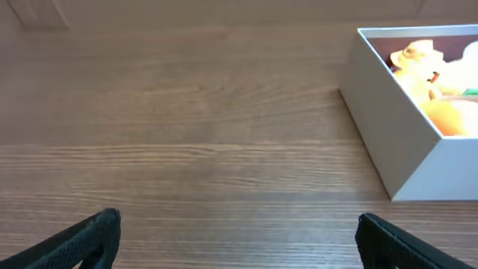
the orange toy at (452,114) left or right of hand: right
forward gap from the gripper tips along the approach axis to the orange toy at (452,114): 5.6 inches
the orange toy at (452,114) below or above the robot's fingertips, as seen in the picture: above
